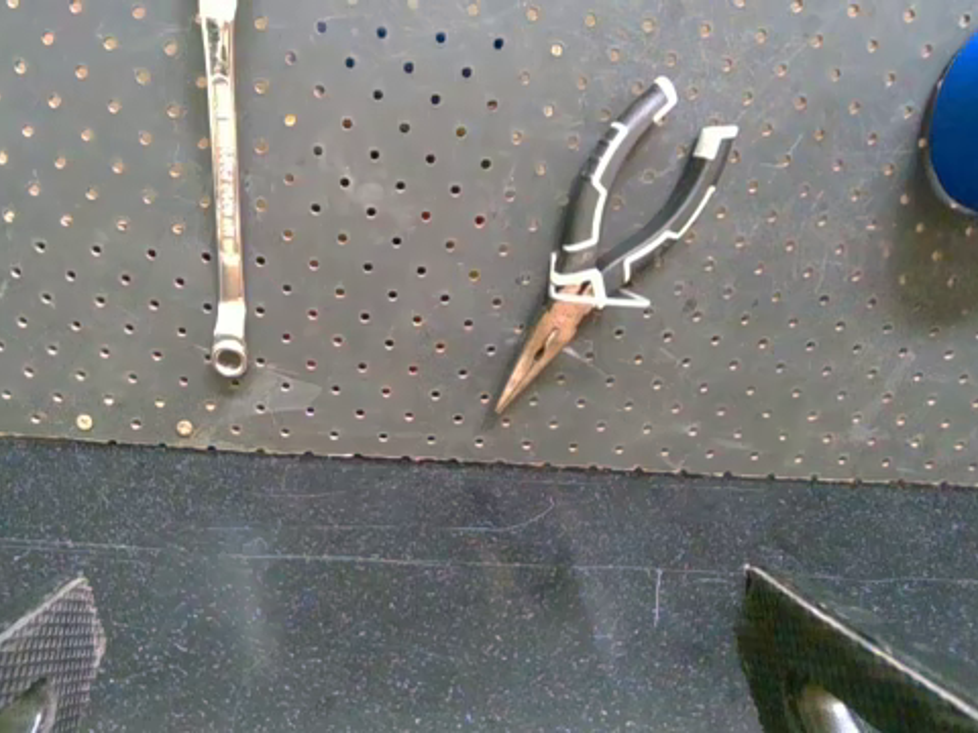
Q: how far left right up down to get on the wrench seen at [227, 186]
(1) right by 4 inches / up by 1 inch
(2) left by 4 inches / up by 1 inch
A: 2
Q: I need the approach-axis distance from the fingertips to the wrench seen at [227, 186].
(1) 19 inches
(2) 9 inches
A: 2
